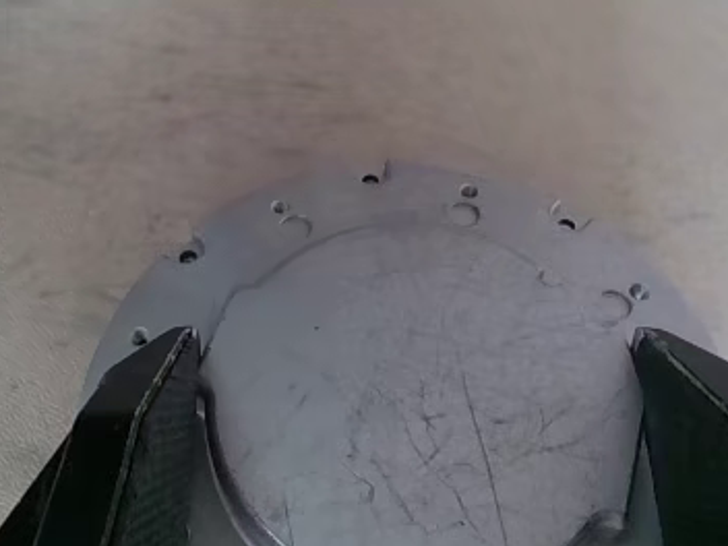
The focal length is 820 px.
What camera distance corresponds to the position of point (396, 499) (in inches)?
3.73

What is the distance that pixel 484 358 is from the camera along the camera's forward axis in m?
0.105

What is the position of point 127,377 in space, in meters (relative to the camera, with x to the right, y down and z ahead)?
(-0.026, 0.012, 0.090)

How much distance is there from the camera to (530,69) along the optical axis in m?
0.209

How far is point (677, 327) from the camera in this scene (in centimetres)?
11.2

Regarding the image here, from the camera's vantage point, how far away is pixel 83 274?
0.173 m

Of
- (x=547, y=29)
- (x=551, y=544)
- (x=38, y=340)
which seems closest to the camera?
(x=551, y=544)

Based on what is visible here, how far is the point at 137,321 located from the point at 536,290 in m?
0.055

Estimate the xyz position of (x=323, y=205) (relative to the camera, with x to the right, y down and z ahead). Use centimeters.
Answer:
(-0.6, -1.0, 12.2)

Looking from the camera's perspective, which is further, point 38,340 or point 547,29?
point 547,29

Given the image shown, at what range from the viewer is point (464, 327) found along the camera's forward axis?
0.108 metres

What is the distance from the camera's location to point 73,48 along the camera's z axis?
0.664ft

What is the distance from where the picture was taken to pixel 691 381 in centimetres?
9.1

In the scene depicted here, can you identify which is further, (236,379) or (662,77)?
(662,77)

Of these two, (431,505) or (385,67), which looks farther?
(385,67)

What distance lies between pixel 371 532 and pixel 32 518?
3.8 cm

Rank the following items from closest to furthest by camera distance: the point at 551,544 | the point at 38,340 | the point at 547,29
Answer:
1. the point at 551,544
2. the point at 38,340
3. the point at 547,29

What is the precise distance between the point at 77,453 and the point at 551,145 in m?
0.146

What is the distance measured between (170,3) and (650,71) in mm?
126

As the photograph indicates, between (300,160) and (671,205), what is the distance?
0.084 meters

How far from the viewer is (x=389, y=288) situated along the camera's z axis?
111 mm

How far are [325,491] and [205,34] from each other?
0.146 meters

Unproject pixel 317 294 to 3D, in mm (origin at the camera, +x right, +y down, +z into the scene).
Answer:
(-6, 3, 111)
